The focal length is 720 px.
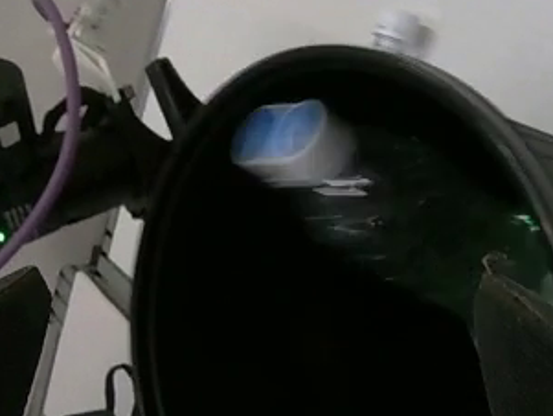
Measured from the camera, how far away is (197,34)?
776 mm

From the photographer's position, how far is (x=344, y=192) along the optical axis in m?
0.369

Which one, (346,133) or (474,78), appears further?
(474,78)

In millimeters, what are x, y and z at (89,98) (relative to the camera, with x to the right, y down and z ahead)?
(-120, -70, 461)

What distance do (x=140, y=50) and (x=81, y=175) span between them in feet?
1.630

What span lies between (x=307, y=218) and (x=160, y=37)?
50.8 centimetres

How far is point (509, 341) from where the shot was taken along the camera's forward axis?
12.4cm

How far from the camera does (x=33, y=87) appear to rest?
2.776 feet

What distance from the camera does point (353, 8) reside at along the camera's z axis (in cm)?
61.3

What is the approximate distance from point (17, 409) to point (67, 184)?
12.74 inches

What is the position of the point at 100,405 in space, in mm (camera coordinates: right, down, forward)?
(-222, 248, 913)

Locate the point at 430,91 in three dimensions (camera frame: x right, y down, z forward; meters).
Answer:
(0.052, -0.039, 0.240)

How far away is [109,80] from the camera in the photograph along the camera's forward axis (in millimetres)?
466

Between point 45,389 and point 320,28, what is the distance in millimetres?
670

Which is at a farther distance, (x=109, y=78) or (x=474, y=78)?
(x=474, y=78)

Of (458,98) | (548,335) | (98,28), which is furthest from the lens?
(98,28)

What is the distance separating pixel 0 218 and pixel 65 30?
129mm

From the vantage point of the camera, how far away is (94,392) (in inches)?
36.20

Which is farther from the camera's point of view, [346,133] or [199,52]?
[199,52]

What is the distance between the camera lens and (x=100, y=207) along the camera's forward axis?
466 mm

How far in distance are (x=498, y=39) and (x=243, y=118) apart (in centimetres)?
26.0

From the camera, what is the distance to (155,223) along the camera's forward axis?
1.183 feet

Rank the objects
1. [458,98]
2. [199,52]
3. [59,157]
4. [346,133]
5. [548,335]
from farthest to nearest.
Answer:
[199,52]
[59,157]
[346,133]
[458,98]
[548,335]
